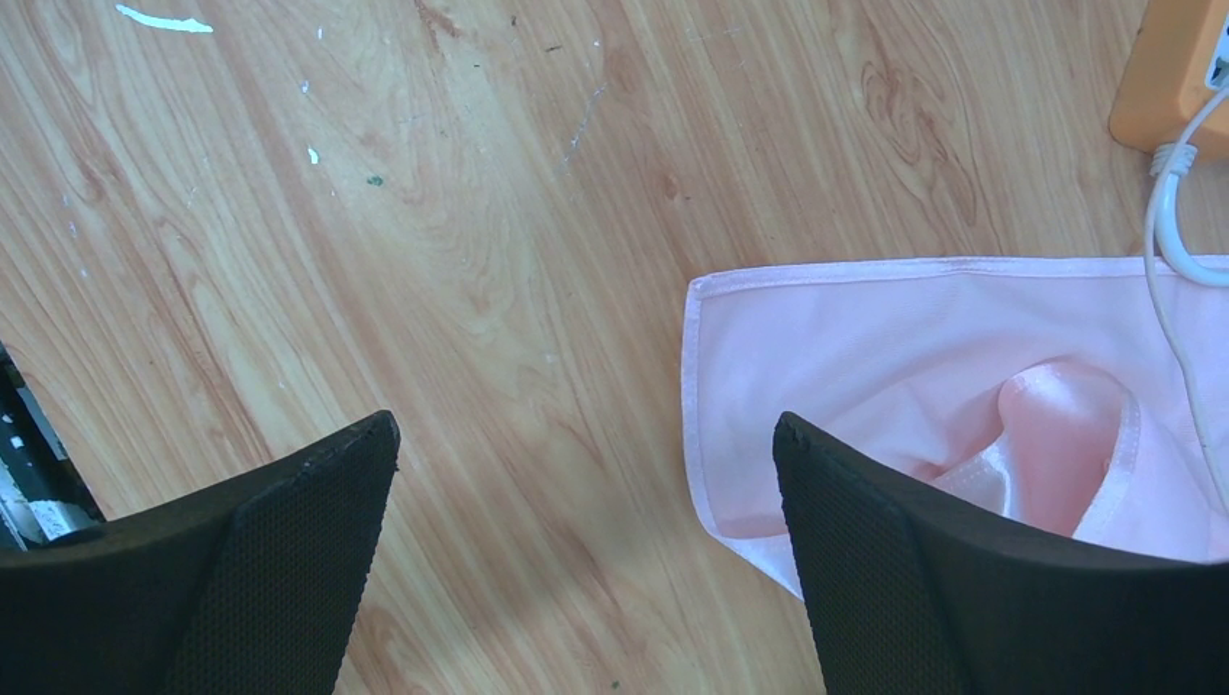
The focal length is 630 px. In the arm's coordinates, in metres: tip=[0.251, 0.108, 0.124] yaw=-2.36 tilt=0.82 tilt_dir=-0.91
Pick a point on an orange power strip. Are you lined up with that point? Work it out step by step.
Orange power strip: at (1176, 73)
Going straight down, the gripper lands at: (560, 376)
Offset right in the image: about 0.240 m
Offset up in the image: about 0.121 m
Image right, in the arm's axes = (cos(yaw), sin(yaw)) = (cos(-2.36), sin(-2.36)) = (-0.710, -0.704)
Image up, in the arm's axes = (-sin(yaw), cos(yaw)) = (0.704, -0.710)
Move = offset right * image right + offset up * image up = 0.240 * (-0.710, -0.704) + 0.121 * (0.704, -0.710) = (-0.085, -0.255) m
Target = tip + move = (0.251, 0.108) + (-0.085, -0.255) = (0.166, -0.147) m
Length of the move = sqrt((-0.085)^2 + (-0.255)^2) = 0.269 m
Lined up (within 0.02 m)? 0.269 >= 0.02, so no
